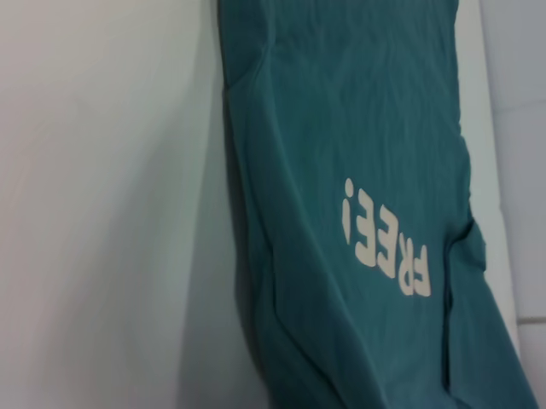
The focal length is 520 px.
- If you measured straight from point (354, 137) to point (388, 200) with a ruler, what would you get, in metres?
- 0.070 m
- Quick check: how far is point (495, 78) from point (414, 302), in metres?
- 0.681 m
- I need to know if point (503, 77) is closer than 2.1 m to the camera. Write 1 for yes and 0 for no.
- 1
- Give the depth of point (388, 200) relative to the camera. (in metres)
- 0.418 m
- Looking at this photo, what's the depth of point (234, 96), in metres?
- 0.243 m
